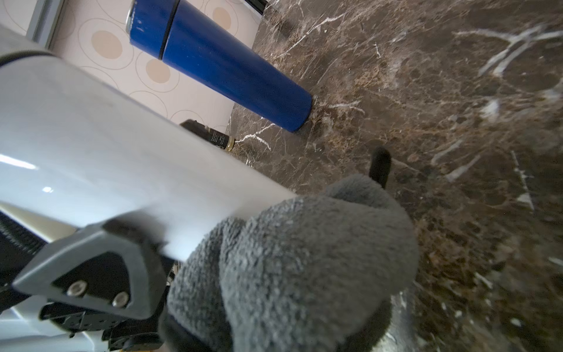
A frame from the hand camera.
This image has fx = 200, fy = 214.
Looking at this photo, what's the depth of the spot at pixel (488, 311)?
around 11.4cm
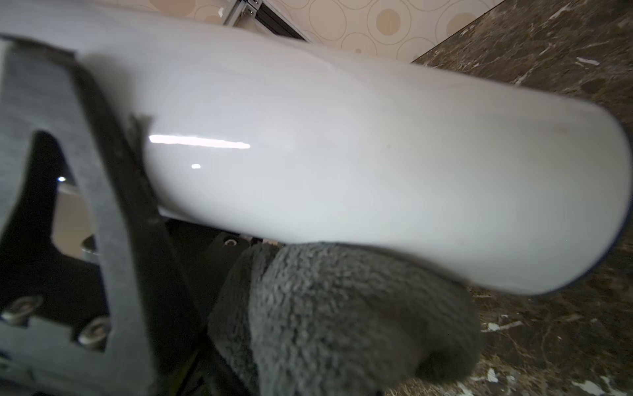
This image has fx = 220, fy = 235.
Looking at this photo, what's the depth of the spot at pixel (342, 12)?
around 54.2cm
